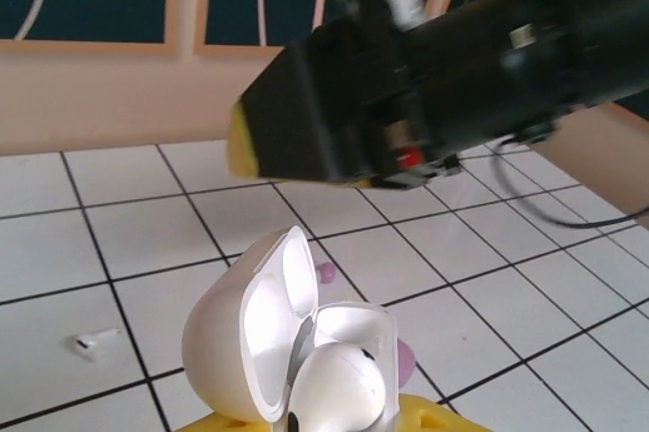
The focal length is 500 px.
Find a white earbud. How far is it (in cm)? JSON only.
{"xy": [338, 385], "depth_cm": 7.6}
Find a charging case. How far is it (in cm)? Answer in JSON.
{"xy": [256, 326], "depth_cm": 8.1}
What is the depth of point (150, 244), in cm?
44.0
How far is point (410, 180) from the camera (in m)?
0.22
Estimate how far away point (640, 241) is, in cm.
66.4
